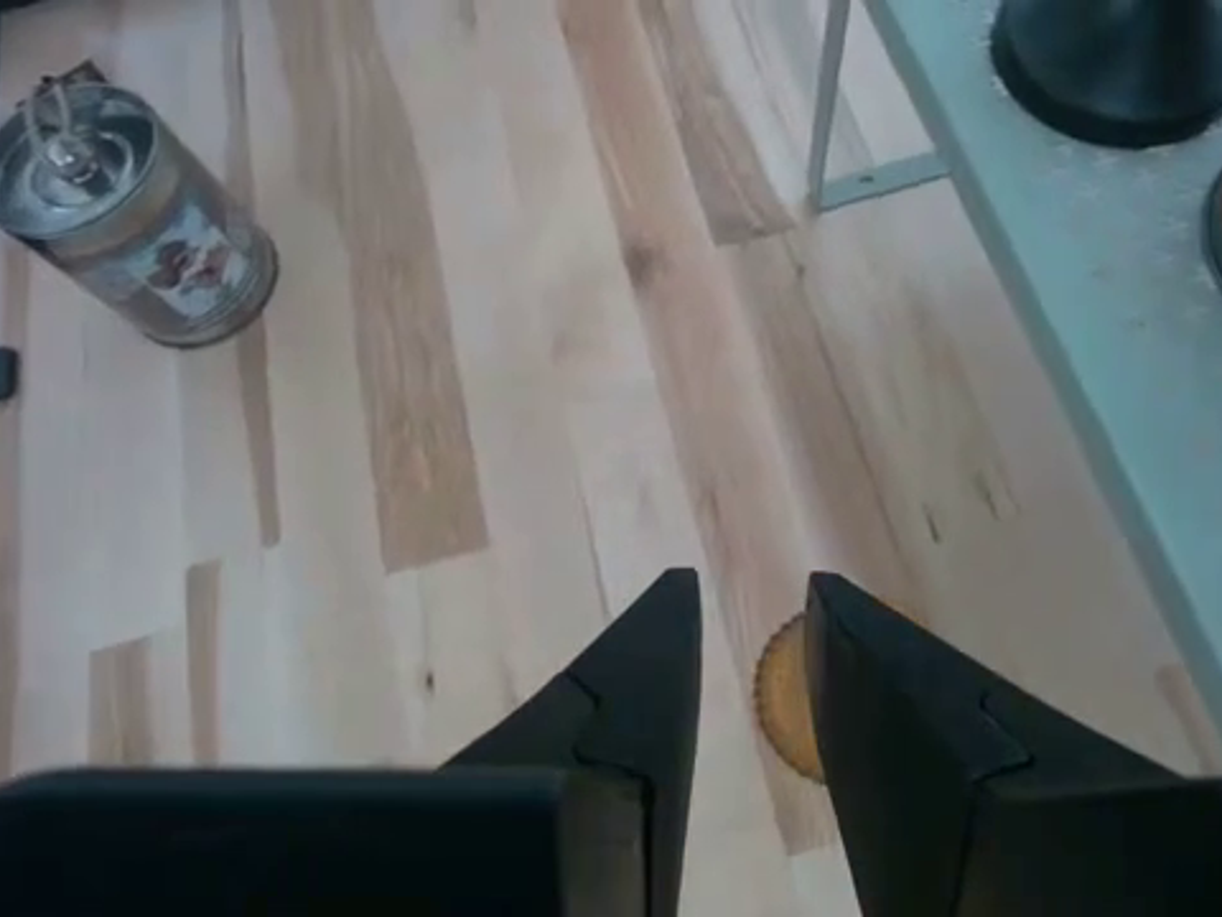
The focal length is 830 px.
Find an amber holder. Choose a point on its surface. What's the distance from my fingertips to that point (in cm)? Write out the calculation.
Where the fingertips would meet: pixel (756, 603), depth ≈ 10.9 cm
Amber holder: pixel (782, 694), depth ≈ 32.2 cm
Ahead = object depth - fingertip depth = 32.2 - 10.9 = 21.3 cm
Right of the fingertips ≈ 3.1 cm
Down from the fingertips ≈ 7.2 cm
Total distance = √(ahead² + right² + down²) = √(21.3² + 3.1² + 7.2²) = 22.7 cm
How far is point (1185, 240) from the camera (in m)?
0.207
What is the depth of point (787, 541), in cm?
34.4
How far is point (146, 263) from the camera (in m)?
0.344
